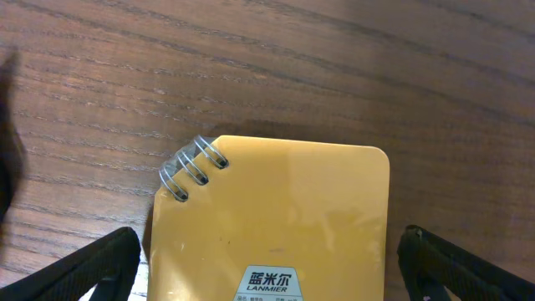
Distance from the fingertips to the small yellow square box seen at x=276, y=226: 12 mm.
